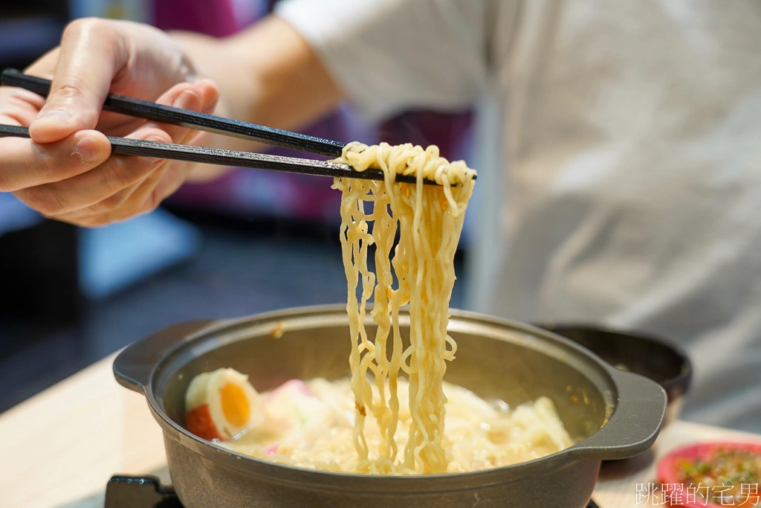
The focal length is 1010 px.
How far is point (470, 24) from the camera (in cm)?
70.0
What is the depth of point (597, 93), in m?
0.661
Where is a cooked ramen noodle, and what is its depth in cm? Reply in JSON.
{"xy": [382, 356], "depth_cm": 48.1}
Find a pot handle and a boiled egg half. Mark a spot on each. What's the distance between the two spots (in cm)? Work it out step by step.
Pot handle: pixel (151, 353), depth ≈ 47.7 cm
Boiled egg half: pixel (221, 405), depth ≈ 49.5 cm
Difference across the image ≈ 4.1 cm
Depth difference = 49.5 - 47.7 = 1.8 cm
Straight-line distance = √(difference across the image² + depth difference²) = √(4.1² + 1.8²) = 4.5 cm
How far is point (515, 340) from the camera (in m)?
0.520
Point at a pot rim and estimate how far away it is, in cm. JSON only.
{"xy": [400, 483], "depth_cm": 37.4}
